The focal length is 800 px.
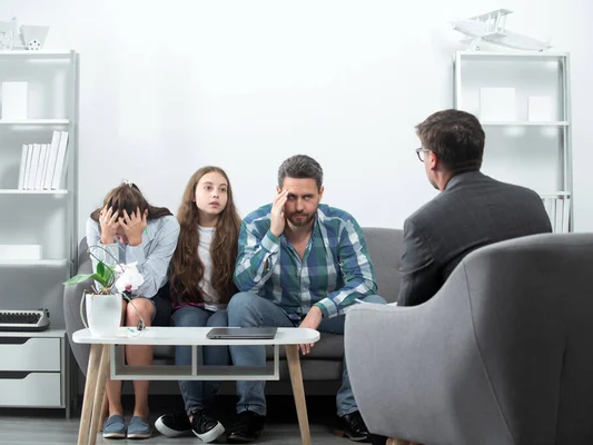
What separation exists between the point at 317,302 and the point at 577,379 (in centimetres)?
161

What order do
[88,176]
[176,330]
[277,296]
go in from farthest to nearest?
[88,176] → [277,296] → [176,330]

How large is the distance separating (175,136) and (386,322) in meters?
2.36

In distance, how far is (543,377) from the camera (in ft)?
6.06

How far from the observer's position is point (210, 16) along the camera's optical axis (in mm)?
4292

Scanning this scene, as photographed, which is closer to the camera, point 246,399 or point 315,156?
point 246,399

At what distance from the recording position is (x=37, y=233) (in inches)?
166

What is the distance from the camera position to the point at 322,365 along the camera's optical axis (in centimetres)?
337

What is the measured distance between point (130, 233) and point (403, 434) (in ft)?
5.65

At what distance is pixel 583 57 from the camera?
437cm

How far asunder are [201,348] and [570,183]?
6.86 ft

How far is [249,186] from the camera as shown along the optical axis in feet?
14.0

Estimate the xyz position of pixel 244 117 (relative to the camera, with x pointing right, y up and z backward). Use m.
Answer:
(-0.28, 0.56, -4.27)

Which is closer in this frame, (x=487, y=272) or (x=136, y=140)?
(x=487, y=272)

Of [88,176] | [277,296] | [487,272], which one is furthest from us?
[88,176]

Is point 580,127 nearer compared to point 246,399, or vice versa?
point 246,399

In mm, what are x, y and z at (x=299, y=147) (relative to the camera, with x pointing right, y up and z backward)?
(18, 399, -4282)

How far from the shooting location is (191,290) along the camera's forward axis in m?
3.62

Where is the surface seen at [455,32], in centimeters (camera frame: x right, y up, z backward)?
(85, 101, -431)

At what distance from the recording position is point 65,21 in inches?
168

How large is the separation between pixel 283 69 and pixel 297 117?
27 cm

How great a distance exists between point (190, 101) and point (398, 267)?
4.59 feet

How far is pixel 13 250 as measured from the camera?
391cm
